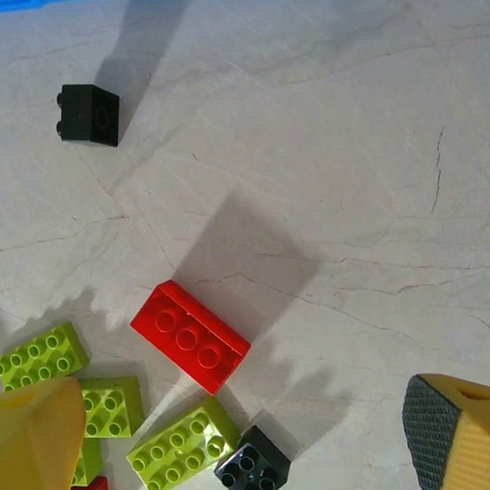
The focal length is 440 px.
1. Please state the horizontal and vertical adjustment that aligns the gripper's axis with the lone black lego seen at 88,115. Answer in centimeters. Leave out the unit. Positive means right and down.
(-8.5, -2.5)
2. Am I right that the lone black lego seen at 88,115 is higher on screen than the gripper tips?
yes
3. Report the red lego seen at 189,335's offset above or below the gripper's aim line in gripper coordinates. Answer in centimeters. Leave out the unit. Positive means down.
9.0
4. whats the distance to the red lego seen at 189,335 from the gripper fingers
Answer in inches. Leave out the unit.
6.4
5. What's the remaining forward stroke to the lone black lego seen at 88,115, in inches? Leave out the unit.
7.1
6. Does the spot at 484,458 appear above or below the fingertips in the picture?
below
